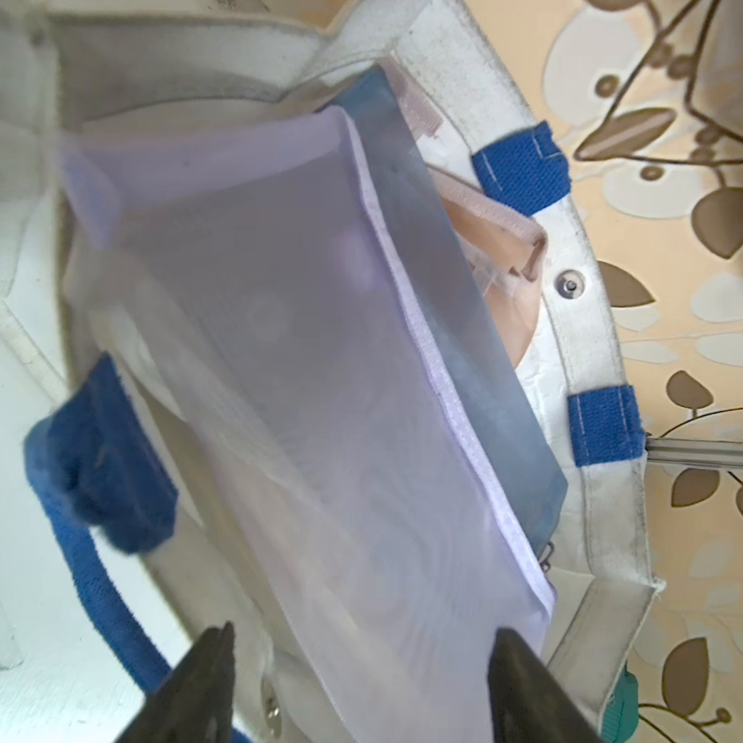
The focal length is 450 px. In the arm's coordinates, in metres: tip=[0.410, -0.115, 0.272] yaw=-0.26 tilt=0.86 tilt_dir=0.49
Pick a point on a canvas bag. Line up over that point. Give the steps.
Canvas bag: at (28, 49)
Going straight down, the gripper lands at: (102, 505)
Gap right in the picture ~ -0.060 m
Gap up in the picture ~ 0.107 m
Picture right, in the arm's axes = (cos(yaw), sin(yaw)) = (cos(-0.26), sin(-0.26)) = (0.966, -0.257)
Picture up, in the arm's axes = (-sin(yaw), cos(yaw)) = (0.257, 0.966)
Move = gap right * picture right + gap up * picture up = -0.060 * (0.966, -0.257) + 0.107 * (0.257, 0.966) = (-0.030, 0.119) m
New position = tip + move = (0.410, -0.115) + (-0.030, 0.119) = (0.380, 0.004) m
Length of the move = sqrt((-0.030)**2 + 0.119**2) = 0.123 m
Lined up before the move (within 0.02 m)? 0.123 >= 0.02, so no
